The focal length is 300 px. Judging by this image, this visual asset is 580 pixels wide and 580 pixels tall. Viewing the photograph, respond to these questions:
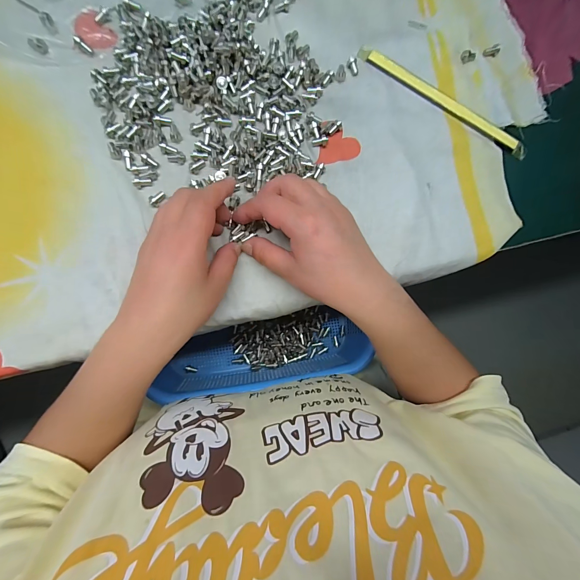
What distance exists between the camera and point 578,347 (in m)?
1.402

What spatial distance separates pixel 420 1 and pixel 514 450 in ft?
1.400

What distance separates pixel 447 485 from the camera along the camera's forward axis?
19.8 centimetres

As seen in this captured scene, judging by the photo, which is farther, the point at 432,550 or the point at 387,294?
the point at 387,294

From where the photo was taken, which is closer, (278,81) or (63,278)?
(63,278)

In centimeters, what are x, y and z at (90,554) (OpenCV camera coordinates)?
(-10.8, 14.3, 16.5)

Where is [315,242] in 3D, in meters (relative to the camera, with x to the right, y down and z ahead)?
(0.018, -0.035, 0.225)

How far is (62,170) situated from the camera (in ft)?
0.881

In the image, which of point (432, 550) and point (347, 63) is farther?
point (347, 63)

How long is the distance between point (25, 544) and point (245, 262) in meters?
0.233

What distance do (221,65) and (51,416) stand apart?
337 millimetres

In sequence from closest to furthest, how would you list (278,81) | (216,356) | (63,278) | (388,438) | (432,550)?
(432,550) < (388,438) < (63,278) < (278,81) < (216,356)

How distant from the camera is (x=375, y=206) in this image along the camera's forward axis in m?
0.296

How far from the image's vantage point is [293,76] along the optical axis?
0.960 ft

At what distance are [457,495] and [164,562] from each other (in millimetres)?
176

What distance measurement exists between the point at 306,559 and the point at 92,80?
39.6cm

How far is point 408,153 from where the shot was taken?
0.985 ft

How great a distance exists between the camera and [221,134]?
11.08 inches

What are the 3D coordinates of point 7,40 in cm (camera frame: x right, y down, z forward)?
(-24.4, -21.6, 26.3)

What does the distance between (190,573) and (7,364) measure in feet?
0.733

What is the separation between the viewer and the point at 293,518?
0.597 ft

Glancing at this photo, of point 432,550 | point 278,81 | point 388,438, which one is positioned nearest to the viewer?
point 432,550

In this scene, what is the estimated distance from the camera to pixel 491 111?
0.316 m
